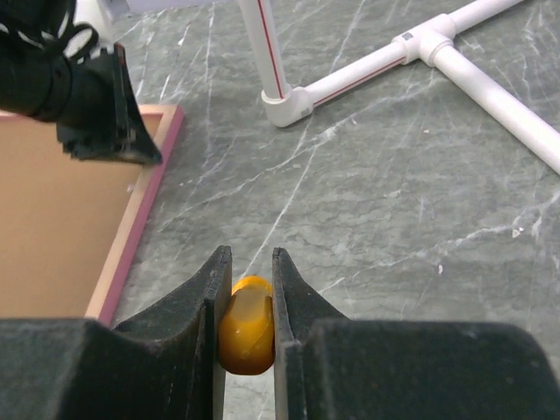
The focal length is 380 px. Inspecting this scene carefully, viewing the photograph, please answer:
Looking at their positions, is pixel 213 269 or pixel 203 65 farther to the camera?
pixel 203 65

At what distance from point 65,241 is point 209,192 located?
0.551 feet

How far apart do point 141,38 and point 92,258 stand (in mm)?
374

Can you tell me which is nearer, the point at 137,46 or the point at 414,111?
the point at 414,111

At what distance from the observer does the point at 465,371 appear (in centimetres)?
3.2

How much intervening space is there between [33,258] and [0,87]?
8.73 inches

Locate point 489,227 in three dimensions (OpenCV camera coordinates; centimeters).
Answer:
(18.7, 1.5, 34.4)

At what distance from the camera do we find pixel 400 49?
0.435 m

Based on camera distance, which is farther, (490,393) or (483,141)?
(483,141)

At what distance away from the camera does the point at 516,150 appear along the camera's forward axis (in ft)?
1.234

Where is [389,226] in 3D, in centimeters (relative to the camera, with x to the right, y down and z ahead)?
(10.3, 1.5, 36.1)

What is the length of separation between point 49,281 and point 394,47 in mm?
455

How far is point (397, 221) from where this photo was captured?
362mm

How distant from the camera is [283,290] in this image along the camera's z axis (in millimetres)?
97

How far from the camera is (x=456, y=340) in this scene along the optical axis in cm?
3.3

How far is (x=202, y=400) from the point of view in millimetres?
74

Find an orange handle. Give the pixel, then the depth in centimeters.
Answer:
(246,332), 9.8 centimeters

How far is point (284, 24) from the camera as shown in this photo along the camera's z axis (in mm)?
537
